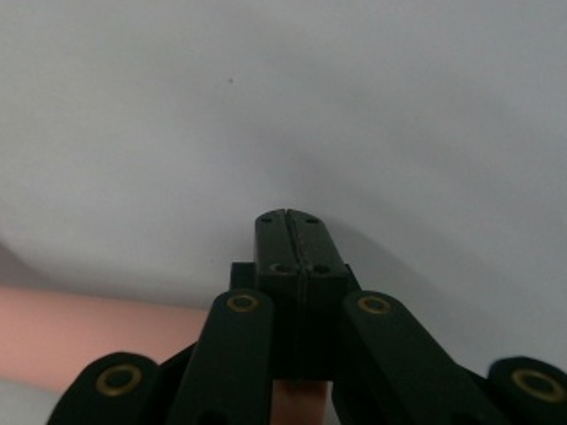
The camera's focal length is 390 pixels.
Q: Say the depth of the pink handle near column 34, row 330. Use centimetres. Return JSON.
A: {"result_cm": 8.4}
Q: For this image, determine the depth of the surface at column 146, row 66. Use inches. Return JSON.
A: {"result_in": 4.9}
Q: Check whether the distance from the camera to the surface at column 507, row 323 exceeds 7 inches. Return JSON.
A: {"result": false}
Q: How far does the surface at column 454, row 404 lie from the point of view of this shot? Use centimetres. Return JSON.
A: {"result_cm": 5.1}
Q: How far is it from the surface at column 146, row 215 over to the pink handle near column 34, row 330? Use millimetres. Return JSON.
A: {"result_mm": 44}
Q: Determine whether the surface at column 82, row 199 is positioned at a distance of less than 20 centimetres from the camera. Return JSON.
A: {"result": true}
